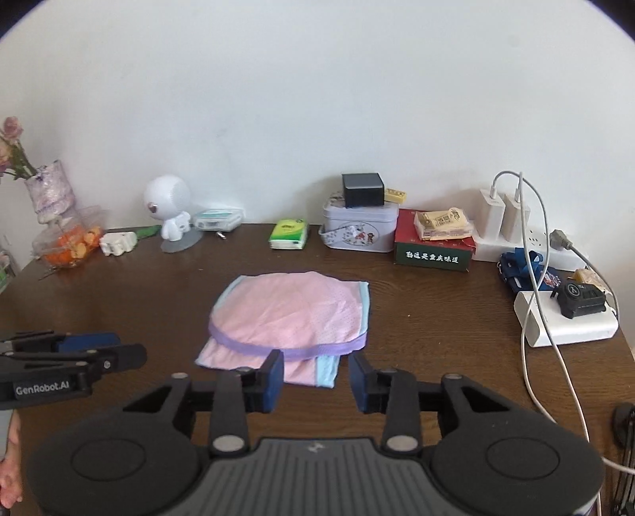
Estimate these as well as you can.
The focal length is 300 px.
How far from the camera would you say the spot at [549, 270] is in inches?
12.9 inches
is the spot at [541, 223] nearer to camera compared to the spot at [432, 79]
No
Depth comparison between the spot at [246, 230] and the spot at [508, 365]: which is farther?
The spot at [246, 230]
Camera distance of the spot at [222, 238] in inches?
19.6 inches
How far from the camera would you say the spot at [235, 139] is in inches?
17.4 inches
Can you measure the spot at [432, 79] to the spot at [549, 270] in inches?
12.3 inches
How far apart are the spot at [508, 365] and the spot at [222, 238] in real space, point to point in inches?
18.5 inches
